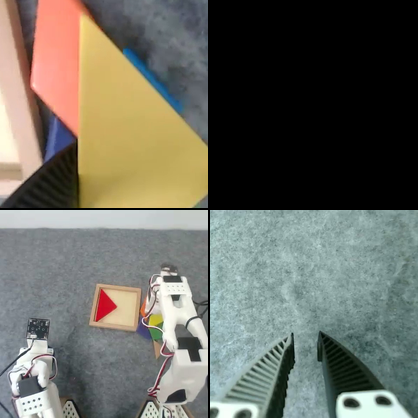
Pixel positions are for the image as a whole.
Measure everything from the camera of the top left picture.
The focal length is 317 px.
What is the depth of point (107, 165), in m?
0.108
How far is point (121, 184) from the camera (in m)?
0.110
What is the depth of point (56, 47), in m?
0.118
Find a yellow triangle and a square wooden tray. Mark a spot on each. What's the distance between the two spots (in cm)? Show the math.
Yellow triangle: at (127, 136), depth ≈ 10.6 cm
Square wooden tray: at (13, 66), depth ≈ 12.0 cm
Offset across the image ≈ 5.0 cm
Depth offset = 12.0 - 10.6 = 1.4 cm
Distance = sqrt(offset across the image^2 + depth offset^2) = sqrt(5.0^2 + 1.4^2) = 5.2 cm
